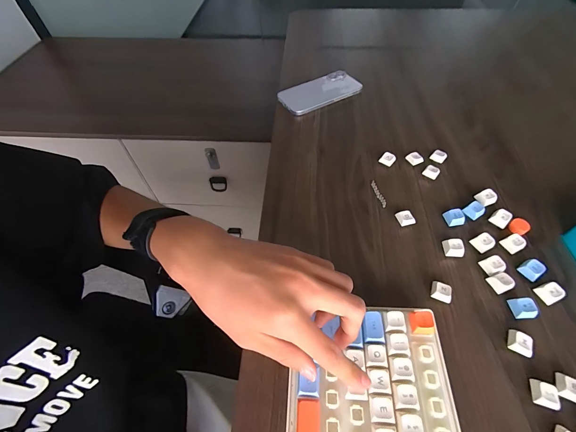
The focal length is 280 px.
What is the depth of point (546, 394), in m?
0.233
